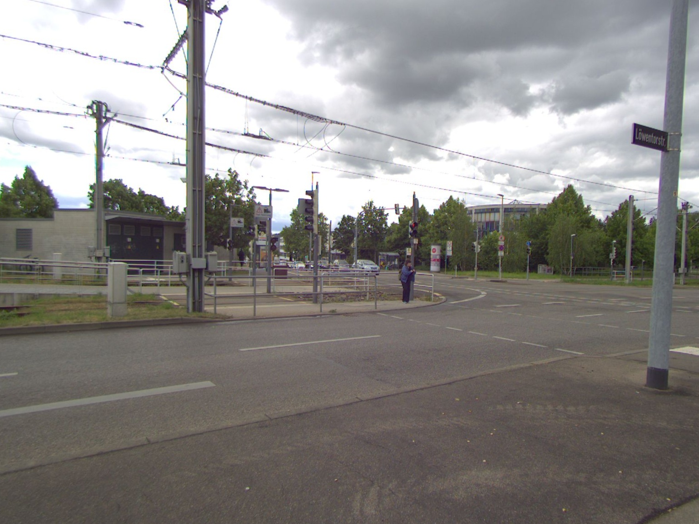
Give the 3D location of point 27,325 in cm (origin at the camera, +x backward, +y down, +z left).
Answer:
(-827, 115, 605)

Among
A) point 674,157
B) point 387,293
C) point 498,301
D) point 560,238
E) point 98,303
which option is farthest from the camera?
point 560,238

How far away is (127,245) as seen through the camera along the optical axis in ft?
93.2

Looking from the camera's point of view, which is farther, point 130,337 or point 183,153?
point 183,153

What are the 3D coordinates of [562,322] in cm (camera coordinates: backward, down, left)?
(-1113, 143, -521)

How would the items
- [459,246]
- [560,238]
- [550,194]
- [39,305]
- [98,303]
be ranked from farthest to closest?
[550,194] > [459,246] > [560,238] > [98,303] > [39,305]

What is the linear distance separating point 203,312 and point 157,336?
2378 millimetres

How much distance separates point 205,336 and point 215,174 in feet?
82.6

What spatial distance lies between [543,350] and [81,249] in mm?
27239

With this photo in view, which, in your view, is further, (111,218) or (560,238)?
(560,238)

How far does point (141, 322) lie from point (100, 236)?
19908 mm

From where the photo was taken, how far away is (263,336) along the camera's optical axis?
27.0 feet

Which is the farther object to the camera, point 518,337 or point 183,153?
point 183,153

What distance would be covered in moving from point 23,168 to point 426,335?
151 ft

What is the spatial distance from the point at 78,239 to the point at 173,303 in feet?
59.7

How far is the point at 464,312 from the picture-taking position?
12805 mm

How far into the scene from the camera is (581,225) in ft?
215

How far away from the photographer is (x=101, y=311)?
10386mm

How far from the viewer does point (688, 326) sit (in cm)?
1081

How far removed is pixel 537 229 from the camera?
215 ft

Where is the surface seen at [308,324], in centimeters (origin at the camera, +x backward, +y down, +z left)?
(-992, 132, 92)

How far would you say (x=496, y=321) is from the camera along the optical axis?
10.9 m

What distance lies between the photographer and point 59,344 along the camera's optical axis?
7.16 m
